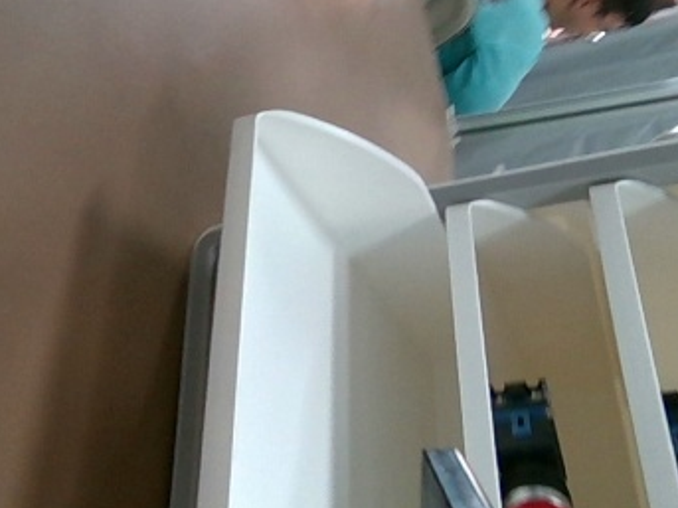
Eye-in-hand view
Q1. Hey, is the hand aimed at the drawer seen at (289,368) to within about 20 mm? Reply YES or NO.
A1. NO.

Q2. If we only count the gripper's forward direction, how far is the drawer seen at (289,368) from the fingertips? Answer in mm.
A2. ~172 mm.

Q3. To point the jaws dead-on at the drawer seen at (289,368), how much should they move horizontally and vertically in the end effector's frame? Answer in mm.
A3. 29 mm right and 37 mm down.

